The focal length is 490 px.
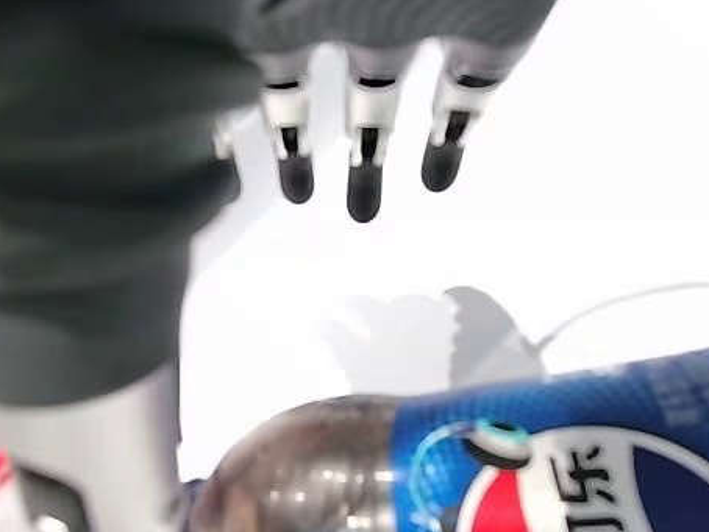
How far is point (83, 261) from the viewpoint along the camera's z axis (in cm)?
6.3

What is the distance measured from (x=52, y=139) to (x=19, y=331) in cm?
3.4

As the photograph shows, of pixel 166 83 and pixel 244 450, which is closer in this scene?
pixel 166 83

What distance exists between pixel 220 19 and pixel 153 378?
66 mm

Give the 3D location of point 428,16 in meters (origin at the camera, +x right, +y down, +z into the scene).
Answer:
(0.010, -0.036, 0.079)

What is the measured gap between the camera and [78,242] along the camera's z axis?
6.1 cm

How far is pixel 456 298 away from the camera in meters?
0.266

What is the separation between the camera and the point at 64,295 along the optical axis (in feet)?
0.226

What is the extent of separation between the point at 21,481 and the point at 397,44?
0.359ft

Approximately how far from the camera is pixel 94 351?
0.078m

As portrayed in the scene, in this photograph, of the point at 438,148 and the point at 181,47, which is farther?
the point at 438,148

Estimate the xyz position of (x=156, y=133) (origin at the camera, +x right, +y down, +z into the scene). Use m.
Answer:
(-0.025, -0.017, 0.063)

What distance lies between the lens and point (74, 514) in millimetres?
94

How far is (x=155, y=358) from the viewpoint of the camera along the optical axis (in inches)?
3.66

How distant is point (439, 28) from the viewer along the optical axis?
3.28 inches

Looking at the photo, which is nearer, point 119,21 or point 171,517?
point 119,21

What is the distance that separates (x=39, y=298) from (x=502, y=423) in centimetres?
7.4

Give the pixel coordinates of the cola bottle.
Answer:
(525,531)
